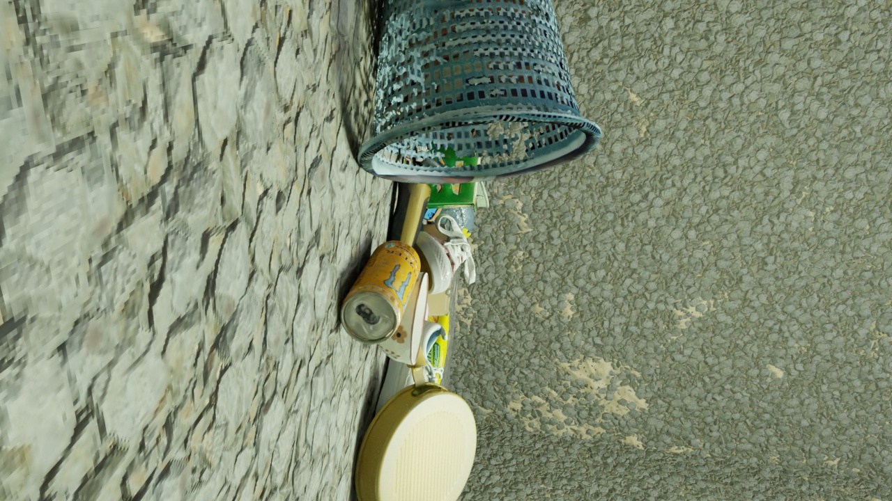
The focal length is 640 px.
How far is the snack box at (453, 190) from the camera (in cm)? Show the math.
Edge pixels: (451, 147), (451, 206)
Actual span ≈ 8.6 cm
Span in pixels = 206 - 147 = 59 px
Distance = focal length · actual span / span in pixels = 640 · 8.6 / 59 = 93.3 cm
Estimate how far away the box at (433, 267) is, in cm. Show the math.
Edge pixels: (426, 230), (441, 315)
Actual span ≈ 15.4 cm
Span in pixels = √((441 - 426)² + (315 - 230)²) = 86 px
Distance = focal length · actual span / span in pixels = 640 · 15.4 / 86 = 114.6 cm
